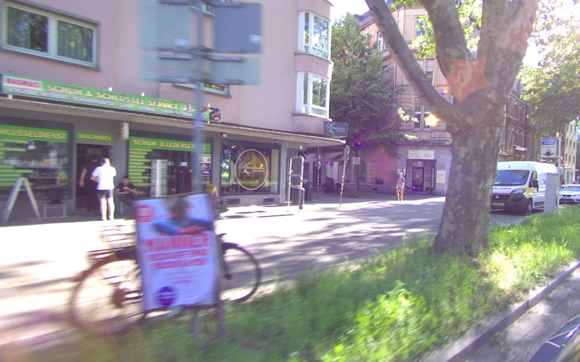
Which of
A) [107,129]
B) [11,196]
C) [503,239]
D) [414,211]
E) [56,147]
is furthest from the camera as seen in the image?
[414,211]

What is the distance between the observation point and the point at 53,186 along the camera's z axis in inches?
379

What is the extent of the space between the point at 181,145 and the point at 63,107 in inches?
154

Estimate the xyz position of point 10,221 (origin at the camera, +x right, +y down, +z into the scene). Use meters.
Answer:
(-7.21, 1.01, 8.54)

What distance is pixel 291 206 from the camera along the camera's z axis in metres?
14.5

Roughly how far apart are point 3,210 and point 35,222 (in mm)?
1330

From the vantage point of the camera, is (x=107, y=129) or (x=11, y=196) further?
(x=107, y=129)

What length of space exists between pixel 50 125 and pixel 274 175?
8844 millimetres

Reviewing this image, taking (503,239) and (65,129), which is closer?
(503,239)

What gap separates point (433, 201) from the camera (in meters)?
20.2

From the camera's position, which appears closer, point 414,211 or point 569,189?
point 414,211

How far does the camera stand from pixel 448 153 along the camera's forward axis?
26.7 m

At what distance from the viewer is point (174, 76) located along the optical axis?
8.87 feet

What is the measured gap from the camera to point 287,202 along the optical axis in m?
15.7

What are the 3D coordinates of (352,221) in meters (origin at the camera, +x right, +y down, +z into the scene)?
(2.13, 1.31, 11.11)

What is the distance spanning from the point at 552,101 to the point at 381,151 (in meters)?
17.9

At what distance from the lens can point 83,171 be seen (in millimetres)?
10040

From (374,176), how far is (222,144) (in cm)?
2035

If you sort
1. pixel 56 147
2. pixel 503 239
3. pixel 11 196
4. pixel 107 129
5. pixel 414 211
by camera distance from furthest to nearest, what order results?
pixel 414 211
pixel 107 129
pixel 56 147
pixel 11 196
pixel 503 239

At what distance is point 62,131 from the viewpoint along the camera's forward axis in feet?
32.4

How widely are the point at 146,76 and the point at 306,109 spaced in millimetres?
13322

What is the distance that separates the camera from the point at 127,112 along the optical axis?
10102 millimetres

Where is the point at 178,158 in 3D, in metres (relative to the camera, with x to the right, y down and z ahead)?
(-4.45, -0.88, 13.22)
